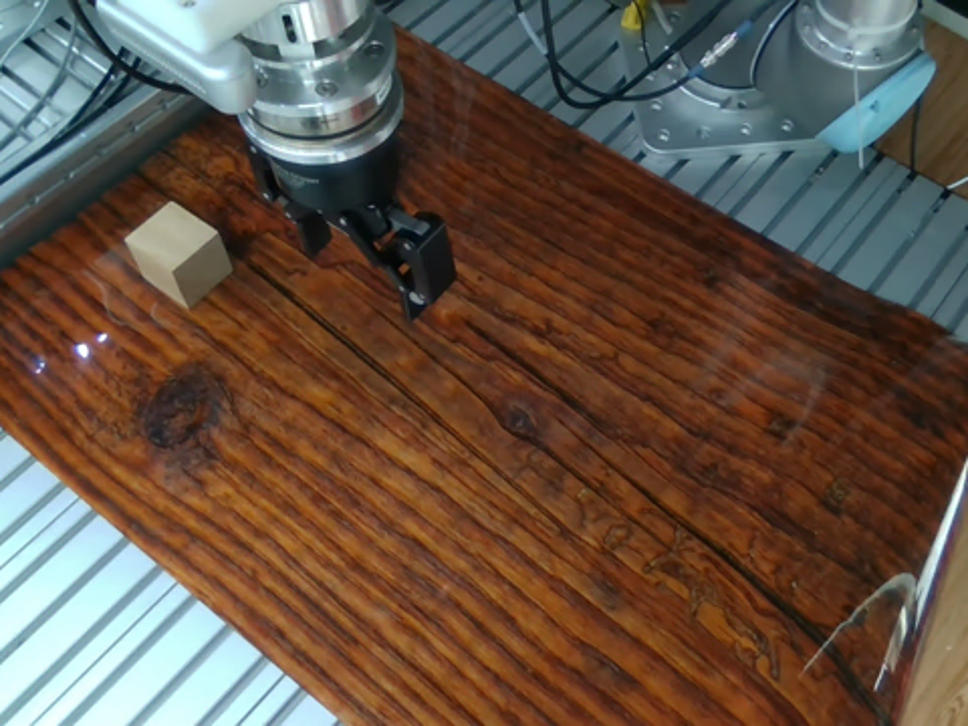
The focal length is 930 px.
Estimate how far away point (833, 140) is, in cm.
90.0
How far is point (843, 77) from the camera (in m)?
0.843
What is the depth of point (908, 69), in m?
0.838
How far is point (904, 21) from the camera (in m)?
0.792
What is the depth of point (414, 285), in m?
0.575
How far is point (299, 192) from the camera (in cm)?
52.2
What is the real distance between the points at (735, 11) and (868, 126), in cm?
17.4
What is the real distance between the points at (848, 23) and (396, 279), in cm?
47.9
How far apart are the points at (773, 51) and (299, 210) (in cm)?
52.6
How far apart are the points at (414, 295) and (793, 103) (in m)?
0.498
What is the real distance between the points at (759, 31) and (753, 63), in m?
0.032
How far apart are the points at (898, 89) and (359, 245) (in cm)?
53.9
